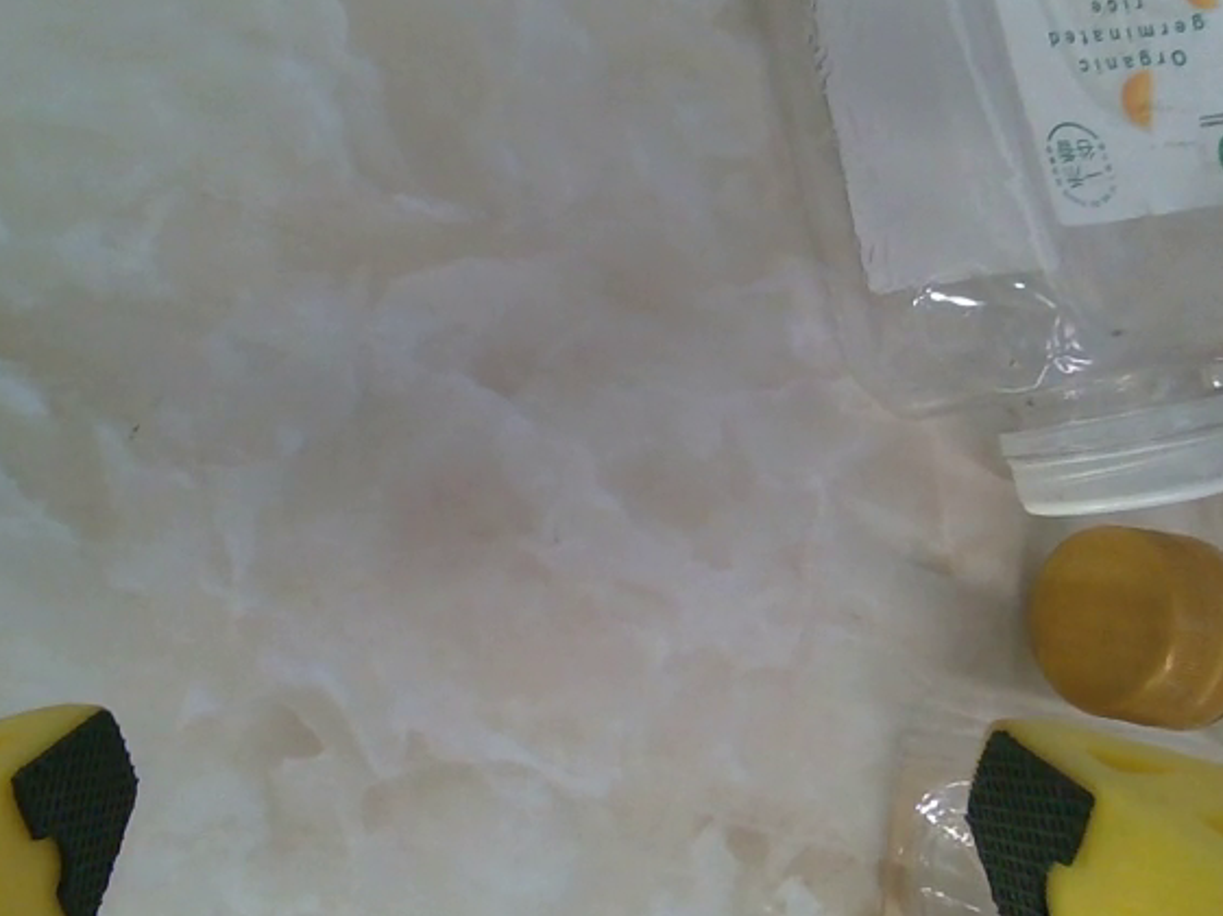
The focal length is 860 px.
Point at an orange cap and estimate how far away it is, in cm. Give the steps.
Location: (1141, 627)
Endpoints: (1127, 720), (1157, 530)
Size in pixels = sqrt((1157 - 1127)**2 + (720 - 530)**2) = 192 px
Real size ~ 3.8 cm
Depth = focal length * real size / size in pixels = 860 * 3.8 / 192 = 17.0 cm
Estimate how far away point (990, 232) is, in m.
0.153
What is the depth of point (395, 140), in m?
0.179
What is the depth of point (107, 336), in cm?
16.1
